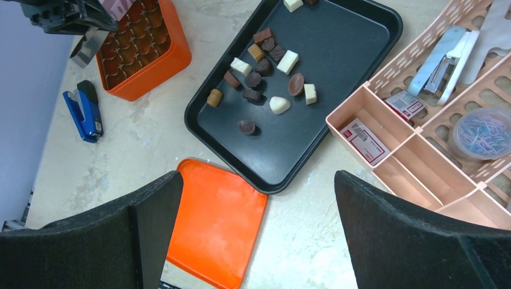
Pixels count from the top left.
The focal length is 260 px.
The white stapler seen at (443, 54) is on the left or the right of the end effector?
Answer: With the gripper as reference, the white stapler seen at (443, 54) sits to the right.
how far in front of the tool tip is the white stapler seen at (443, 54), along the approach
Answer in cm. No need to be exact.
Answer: Only counting the approach direction, the white stapler seen at (443, 54) is forward of the fingertip plane by 23 cm.
